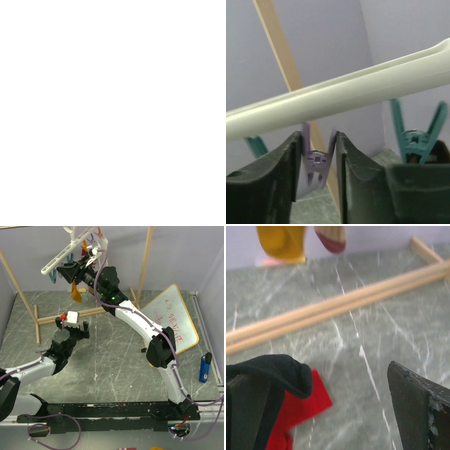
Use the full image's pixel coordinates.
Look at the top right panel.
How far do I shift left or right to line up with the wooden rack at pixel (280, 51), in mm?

Left 70 mm

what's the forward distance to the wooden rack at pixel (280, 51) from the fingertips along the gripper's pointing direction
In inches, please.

About 7.7 in

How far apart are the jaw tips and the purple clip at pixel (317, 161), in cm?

About 1.9 cm

